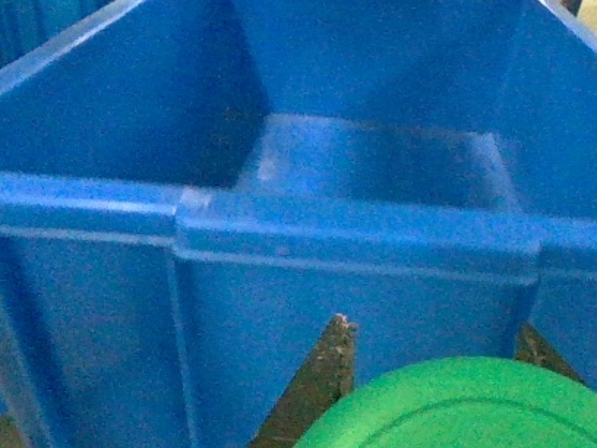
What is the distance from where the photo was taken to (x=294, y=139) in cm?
62.8

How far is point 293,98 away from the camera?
0.665m

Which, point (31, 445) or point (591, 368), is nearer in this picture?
point (591, 368)

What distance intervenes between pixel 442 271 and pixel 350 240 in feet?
0.106

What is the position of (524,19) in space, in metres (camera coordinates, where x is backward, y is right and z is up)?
(-0.574, 0.230, 0.209)

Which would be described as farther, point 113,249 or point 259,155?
point 259,155

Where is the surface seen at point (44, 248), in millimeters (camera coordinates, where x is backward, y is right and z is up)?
(-225, -90, -8)

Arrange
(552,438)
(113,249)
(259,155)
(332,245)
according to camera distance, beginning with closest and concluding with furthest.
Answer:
(552,438)
(332,245)
(113,249)
(259,155)

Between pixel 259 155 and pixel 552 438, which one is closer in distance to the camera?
pixel 552 438

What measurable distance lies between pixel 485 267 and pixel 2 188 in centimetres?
16.2

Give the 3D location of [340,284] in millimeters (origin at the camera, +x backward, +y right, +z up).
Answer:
(-215, 15, -22)

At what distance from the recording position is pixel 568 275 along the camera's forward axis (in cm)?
19.3

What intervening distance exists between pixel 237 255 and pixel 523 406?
138 mm

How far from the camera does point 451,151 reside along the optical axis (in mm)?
624

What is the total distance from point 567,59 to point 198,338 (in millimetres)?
371

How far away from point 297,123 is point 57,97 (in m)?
0.363

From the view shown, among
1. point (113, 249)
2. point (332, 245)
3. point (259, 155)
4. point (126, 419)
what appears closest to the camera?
point (332, 245)

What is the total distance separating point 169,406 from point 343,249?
5.08 inches

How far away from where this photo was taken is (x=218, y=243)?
0.643 feet

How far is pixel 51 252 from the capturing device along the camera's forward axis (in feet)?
0.741

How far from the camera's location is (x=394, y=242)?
18.8 cm

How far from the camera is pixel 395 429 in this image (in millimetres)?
68

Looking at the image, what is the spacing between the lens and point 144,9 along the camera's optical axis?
42.8cm
